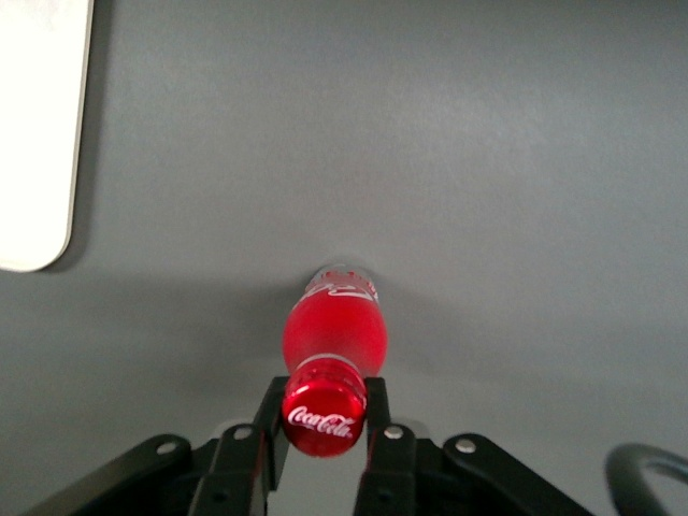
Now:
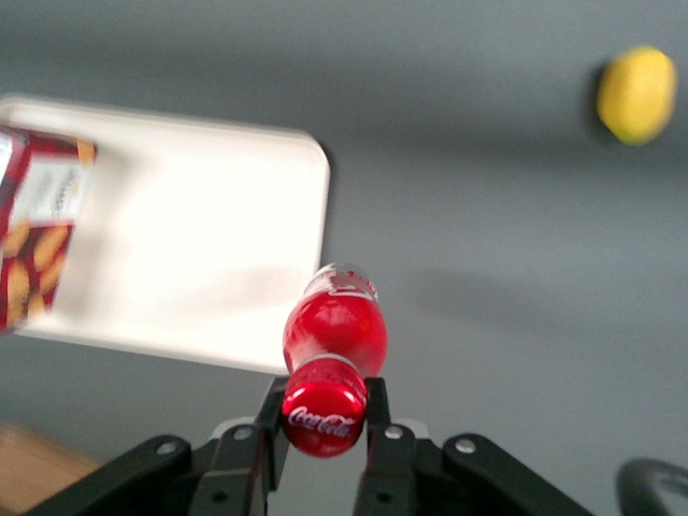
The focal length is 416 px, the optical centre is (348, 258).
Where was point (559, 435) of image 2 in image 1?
[451, 377]
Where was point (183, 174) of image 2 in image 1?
out of view
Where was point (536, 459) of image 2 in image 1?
[418, 413]
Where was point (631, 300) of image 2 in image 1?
[555, 171]
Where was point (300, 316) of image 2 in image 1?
moved
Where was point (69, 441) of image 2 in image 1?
out of view
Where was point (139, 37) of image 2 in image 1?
out of view
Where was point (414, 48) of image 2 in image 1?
out of view
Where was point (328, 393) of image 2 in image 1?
moved
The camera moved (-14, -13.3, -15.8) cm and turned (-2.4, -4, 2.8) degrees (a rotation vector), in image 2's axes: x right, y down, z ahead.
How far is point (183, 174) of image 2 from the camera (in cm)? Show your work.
Same point in image 1: out of view, so can't triangulate
Estimated depth ≈ 45.4 cm
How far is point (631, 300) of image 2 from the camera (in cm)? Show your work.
Same point in image 1: (555, 171)
Lens distortion: small
Without the rotation = (555, 171) rotated by (2.4, 4, -2.8) degrees = (590, 138)
Disparity in y = 138 - 300 = -162 px
Pixels from centre = 138 - 258 = -120 px
Depth = (focal length * move down - pixels from centre * move ahead) / disparity = (416 * (-13.3) - (-120) * (-15.8)) / (-162) = (-5532.8 - 1896) / (-162) = -7428.8 / (-162) = 45.9 cm
